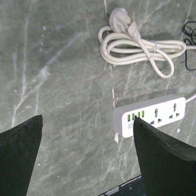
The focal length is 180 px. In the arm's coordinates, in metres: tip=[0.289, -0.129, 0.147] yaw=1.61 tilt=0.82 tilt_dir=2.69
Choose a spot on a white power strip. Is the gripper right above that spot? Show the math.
White power strip: pixel (150, 115)
Where the gripper would land: (50, 95)
Error right in the picture ~ 0.176 m
Error up in the picture ~ -0.044 m
Picture right, in the arm's axes = (cos(yaw), sin(yaw)) = (cos(1.61), sin(1.61)) = (-0.039, 0.999)
Picture up, in the arm's axes = (-sin(yaw), cos(yaw)) = (-0.999, -0.039)
Move = error right * picture right + error up * picture up = 0.176 * (-0.039, 0.999) + (-0.044) * (-0.999, -0.039) = (0.037, 0.178) m
New position = tip + move = (0.289, -0.129) + (0.037, 0.178) = (0.326, 0.049) m
Distance to move = sqrt(0.037**2 + 0.178**2) = 0.182 m
Lined up (within 0.02 m)? 0.182 >= 0.02, so no
